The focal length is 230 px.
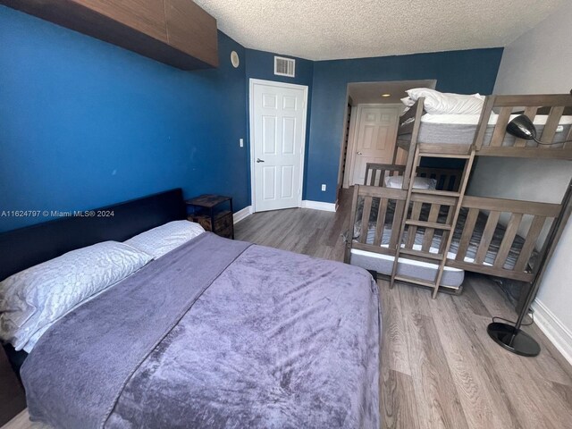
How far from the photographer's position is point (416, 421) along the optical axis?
1.16m

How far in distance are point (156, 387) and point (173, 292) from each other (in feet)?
1.77

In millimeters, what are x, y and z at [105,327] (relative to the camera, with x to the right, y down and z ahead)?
(-833, 523, 1081)

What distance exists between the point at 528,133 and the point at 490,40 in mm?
2177

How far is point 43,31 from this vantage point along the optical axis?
1342mm

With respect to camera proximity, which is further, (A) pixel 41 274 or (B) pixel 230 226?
(B) pixel 230 226

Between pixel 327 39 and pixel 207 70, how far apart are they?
5.03 feet

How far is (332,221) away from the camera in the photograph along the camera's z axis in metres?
3.93

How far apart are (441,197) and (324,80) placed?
2947mm

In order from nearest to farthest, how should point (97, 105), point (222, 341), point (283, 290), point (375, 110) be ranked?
1. point (222, 341)
2. point (283, 290)
3. point (97, 105)
4. point (375, 110)

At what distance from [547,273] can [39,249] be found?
11.6ft

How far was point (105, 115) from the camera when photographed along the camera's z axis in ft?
5.61

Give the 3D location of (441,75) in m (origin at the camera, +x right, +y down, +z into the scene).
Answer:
(2.17, -1.93, 3.26)

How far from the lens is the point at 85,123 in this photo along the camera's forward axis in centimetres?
160

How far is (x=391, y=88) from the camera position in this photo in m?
4.04

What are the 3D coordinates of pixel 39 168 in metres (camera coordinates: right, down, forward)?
(-1.49, -0.28, 1.42)

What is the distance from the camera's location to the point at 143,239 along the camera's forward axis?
1805 mm

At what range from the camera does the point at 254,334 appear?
1090 millimetres

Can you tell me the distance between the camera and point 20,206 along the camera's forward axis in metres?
1.36

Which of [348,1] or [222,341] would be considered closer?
[222,341]

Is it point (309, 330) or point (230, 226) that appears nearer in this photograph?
point (309, 330)

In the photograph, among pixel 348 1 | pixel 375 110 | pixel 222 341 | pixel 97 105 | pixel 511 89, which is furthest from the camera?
pixel 375 110

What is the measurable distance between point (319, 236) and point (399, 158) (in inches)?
153
